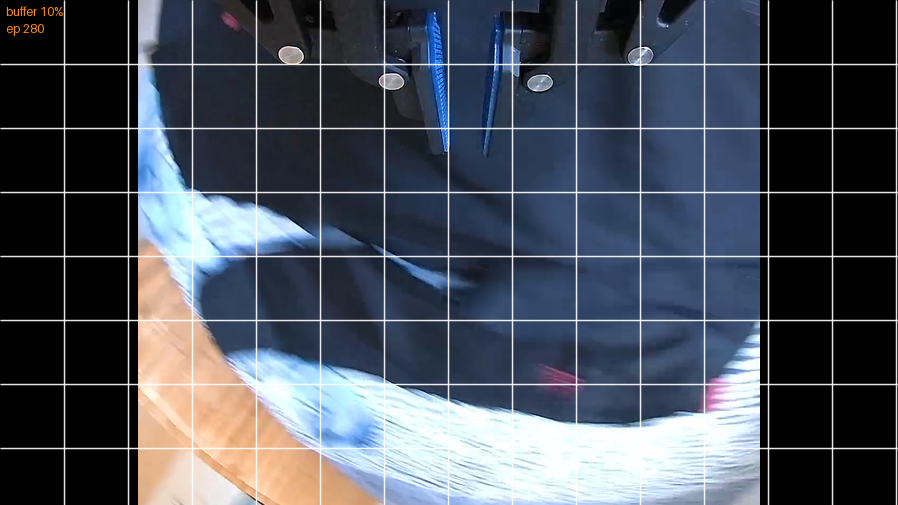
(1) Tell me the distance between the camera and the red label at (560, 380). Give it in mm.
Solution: 315 mm.
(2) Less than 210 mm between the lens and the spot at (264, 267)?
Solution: No.
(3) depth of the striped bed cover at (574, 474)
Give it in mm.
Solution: 455 mm.
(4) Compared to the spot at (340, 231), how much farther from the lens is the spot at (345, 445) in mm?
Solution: 209 mm.
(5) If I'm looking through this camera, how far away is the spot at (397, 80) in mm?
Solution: 71 mm.
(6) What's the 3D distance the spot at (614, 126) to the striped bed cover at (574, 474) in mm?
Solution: 559 mm.
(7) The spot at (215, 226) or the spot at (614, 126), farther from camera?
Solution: The spot at (215, 226).
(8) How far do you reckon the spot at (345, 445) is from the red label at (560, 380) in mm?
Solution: 423 mm.
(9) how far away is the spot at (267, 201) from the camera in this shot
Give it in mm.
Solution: 314 mm.
